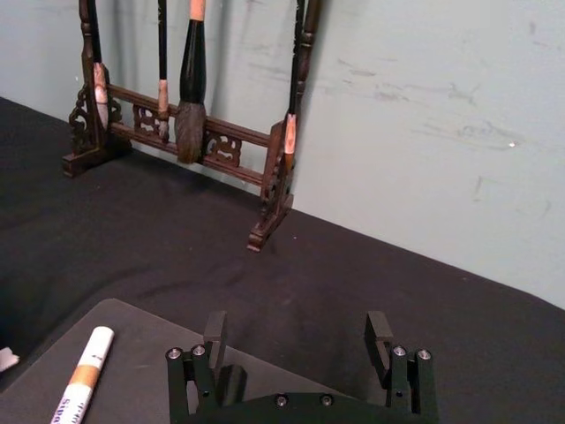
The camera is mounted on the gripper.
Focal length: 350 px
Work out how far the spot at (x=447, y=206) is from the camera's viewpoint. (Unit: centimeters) Around 35.9 cm
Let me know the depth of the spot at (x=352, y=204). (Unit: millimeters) Around 403 mm
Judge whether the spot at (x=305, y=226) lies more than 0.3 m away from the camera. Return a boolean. True
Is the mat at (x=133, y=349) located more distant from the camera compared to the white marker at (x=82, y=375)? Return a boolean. True
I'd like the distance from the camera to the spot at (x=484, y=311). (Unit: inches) Around 13.2 in
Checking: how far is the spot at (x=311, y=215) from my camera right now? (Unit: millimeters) Around 432 mm
